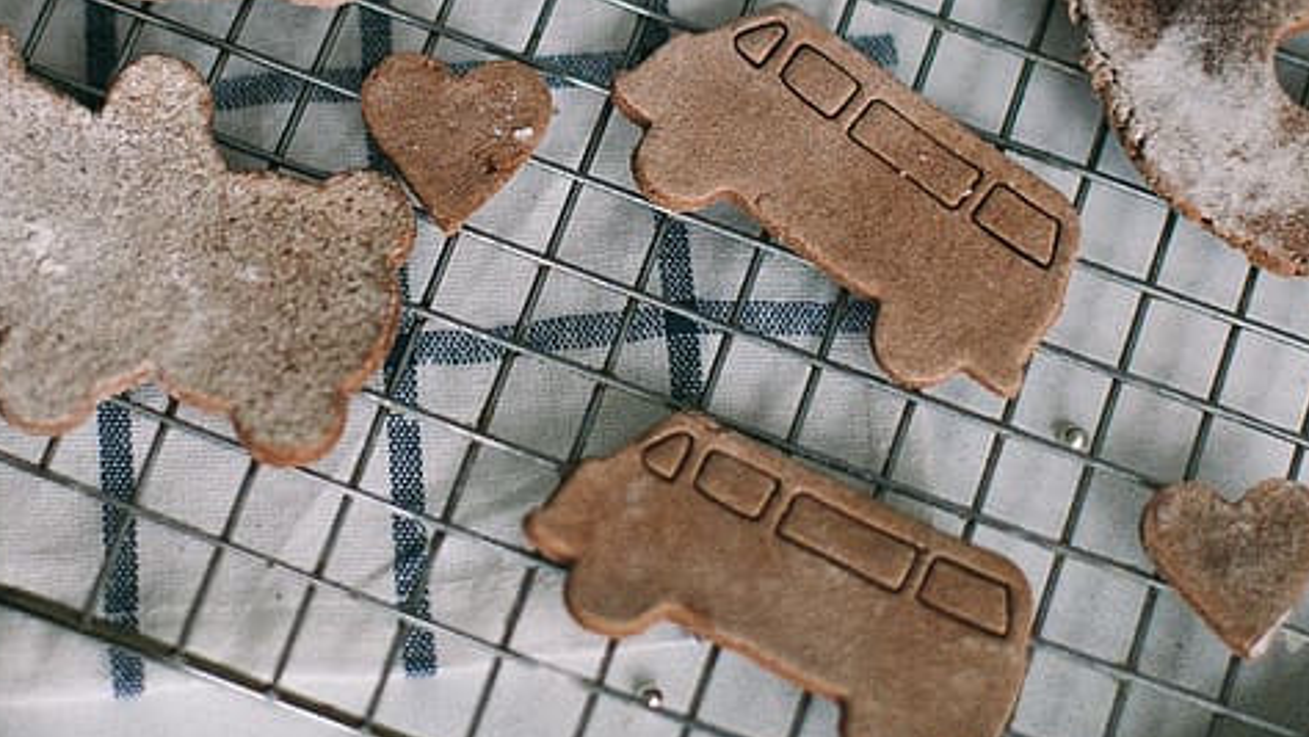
The breadth of the heart-shaped cookie at [454, 128] is about 3.3 cm.
Along its longest axis, the bus-shaped cookie at [799, 586] measures 8.9 cm.
The distance separating the bus-shaped cookie at [799, 586] and the heart-shaped cookie at [454, 128] is roughly 10.6 cm.
